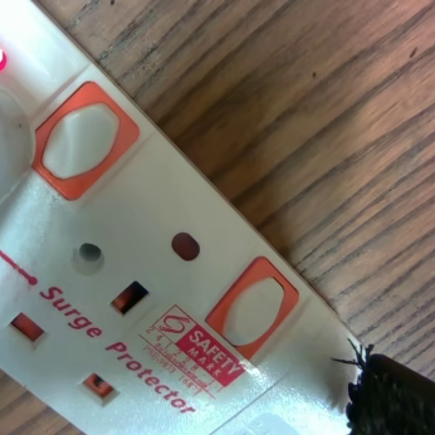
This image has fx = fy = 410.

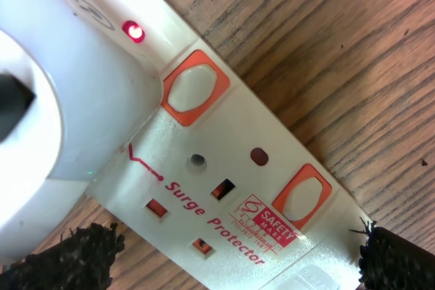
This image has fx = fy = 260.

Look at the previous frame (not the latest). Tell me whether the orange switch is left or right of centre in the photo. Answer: left
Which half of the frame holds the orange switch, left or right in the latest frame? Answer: right
